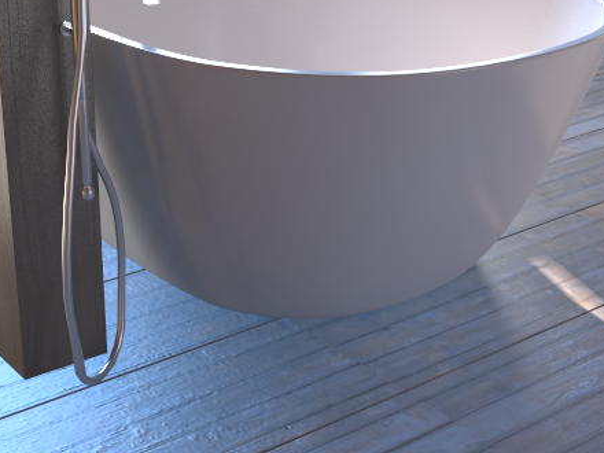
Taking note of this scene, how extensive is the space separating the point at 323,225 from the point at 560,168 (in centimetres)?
140

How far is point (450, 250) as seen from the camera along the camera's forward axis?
8.52ft

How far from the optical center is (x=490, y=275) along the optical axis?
2916mm

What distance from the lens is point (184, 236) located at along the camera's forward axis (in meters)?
2.54

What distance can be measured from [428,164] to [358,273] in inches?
12.1

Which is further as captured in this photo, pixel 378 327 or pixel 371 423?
pixel 378 327

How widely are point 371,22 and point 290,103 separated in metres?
1.26

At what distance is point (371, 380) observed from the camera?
2.46m

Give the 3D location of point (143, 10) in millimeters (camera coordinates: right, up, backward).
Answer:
(-496, 676, -3785)

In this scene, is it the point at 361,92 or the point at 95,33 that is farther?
the point at 95,33

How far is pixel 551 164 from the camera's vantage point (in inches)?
142

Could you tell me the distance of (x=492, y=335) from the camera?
104 inches

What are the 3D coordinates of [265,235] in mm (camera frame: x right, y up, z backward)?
(-73, -18, -2423)

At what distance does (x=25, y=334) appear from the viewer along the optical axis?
2.40m

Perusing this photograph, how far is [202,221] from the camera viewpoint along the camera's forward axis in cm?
247

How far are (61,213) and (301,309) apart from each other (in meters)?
0.56

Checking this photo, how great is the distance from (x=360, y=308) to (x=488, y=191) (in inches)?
14.9

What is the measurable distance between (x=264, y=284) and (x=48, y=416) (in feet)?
1.71

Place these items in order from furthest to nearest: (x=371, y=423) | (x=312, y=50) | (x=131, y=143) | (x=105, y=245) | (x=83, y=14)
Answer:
1. (x=312, y=50)
2. (x=105, y=245)
3. (x=131, y=143)
4. (x=371, y=423)
5. (x=83, y=14)

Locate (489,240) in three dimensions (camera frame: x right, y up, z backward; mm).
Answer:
(414, -32, -2714)

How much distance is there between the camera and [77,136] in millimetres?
2325

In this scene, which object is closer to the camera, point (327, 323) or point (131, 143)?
point (131, 143)

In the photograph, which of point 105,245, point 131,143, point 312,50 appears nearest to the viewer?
point 131,143
